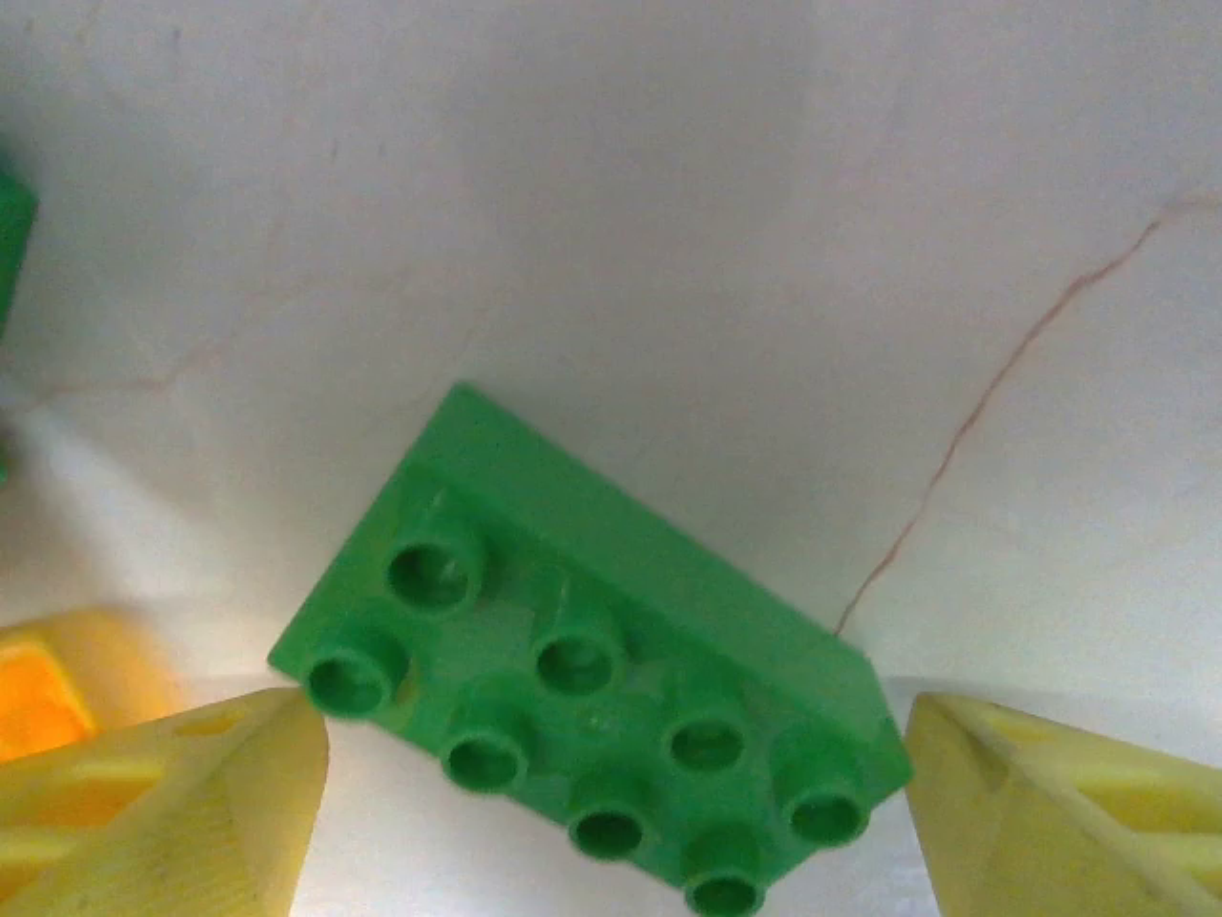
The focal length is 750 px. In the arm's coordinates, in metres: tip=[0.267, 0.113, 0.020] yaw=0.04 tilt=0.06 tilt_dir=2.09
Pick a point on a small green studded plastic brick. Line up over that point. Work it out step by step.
Small green studded plastic brick: pixel (510, 616)
Spot straight below the gripper: (618, 726)
Gap right in the picture: about -0.010 m
Gap up in the picture: about 0.024 m
Picture right, in the arm's axes = (cos(yaw), sin(yaw)) = (cos(0.04), sin(0.04)) = (0.999, 0.040)
Picture up, in the arm's axes = (-sin(yaw), cos(yaw)) = (-0.040, 0.999)
Move = gap right * picture right + gap up * picture up = -0.010 * (0.999, 0.040) + 0.024 * (-0.040, 0.999) = (-0.011, 0.024) m
New position = tip + move = (0.267, 0.113) + (-0.011, 0.024) = (0.256, 0.137) m
Length of the move = sqrt((-0.011)^2 + 0.024^2) = 0.026 m
Already lined up (within 0.02 m)? 0.026 >= 0.02, so no
